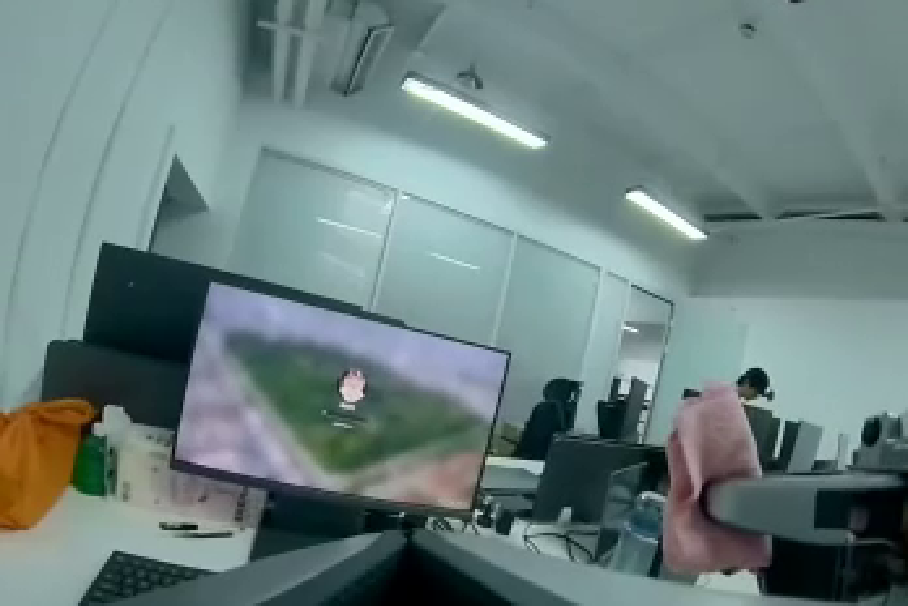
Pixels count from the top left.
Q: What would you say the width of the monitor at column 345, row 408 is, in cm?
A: Approximately 31.9 centimeters
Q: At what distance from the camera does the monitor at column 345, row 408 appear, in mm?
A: Approximately 642 millimeters
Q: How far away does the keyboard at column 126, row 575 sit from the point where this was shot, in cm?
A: Approximately 41.5 centimeters
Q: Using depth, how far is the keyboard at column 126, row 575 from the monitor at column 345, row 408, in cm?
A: Approximately 40.7 centimeters
